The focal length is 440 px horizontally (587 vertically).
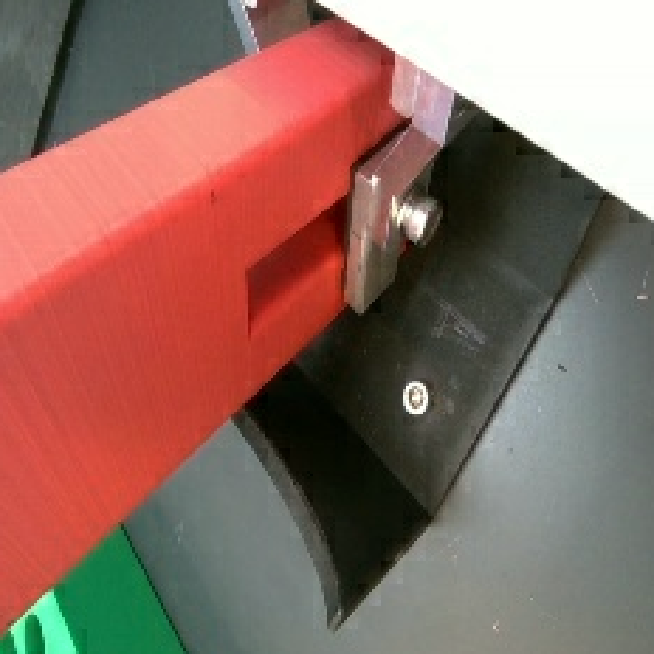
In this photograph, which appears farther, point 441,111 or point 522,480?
point 522,480

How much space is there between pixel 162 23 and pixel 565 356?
24.9 cm

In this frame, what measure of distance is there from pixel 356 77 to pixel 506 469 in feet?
0.36

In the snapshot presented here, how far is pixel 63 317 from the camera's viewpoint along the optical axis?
2.90 inches

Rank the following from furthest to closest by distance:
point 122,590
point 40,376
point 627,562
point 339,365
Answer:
point 122,590
point 339,365
point 627,562
point 40,376

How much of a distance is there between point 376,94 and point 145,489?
0.314 ft

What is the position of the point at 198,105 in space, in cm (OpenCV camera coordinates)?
(-2.9, -3.7, 9.8)

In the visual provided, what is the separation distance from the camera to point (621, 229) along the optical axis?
14.3cm

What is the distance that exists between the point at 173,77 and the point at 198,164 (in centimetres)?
19.2

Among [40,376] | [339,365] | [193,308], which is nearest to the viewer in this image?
[40,376]

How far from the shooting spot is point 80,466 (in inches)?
3.52

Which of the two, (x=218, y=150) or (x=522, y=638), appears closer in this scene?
(x=218, y=150)

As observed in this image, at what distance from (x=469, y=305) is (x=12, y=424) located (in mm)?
135

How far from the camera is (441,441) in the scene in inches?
6.32

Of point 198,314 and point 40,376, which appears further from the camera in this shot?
point 198,314

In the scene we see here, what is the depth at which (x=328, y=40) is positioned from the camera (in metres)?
0.12

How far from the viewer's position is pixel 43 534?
89 mm

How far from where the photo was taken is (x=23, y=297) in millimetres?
68

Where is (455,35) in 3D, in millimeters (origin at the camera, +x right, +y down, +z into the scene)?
(22, -37, 76)

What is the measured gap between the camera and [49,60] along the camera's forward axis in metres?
0.30

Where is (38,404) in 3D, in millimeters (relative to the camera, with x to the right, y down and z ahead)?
(-52, 10, 76)

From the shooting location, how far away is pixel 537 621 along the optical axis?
15.0 centimetres

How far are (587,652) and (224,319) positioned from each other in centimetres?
14.0
